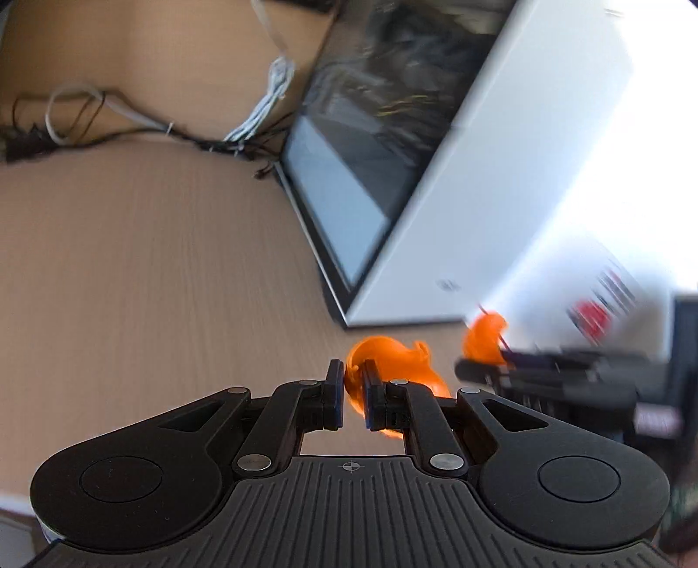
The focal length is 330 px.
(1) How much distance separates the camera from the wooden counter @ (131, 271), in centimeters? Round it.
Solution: 28
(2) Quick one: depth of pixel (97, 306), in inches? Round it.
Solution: 9
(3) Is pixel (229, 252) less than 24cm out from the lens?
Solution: No.
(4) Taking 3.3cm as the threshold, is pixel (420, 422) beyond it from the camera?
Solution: Yes.
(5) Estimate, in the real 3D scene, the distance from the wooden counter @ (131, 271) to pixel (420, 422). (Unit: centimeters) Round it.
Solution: 32
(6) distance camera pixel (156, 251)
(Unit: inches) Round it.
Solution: 12
